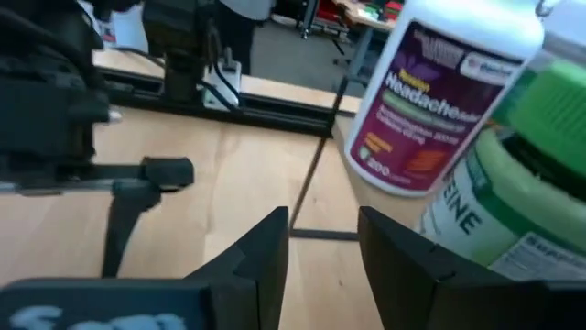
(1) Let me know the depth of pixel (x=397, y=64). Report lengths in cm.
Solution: It's roughly 14.4 cm from the lens.
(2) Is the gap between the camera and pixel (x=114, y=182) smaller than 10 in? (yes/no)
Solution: Yes.
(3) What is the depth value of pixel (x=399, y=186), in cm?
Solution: It's roughly 17.0 cm from the lens.
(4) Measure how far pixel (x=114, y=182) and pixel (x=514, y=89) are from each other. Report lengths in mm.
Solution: Best guess: 250 mm.
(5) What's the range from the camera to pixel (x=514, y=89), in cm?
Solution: About 16.0 cm.
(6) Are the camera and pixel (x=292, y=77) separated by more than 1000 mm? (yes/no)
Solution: Yes.
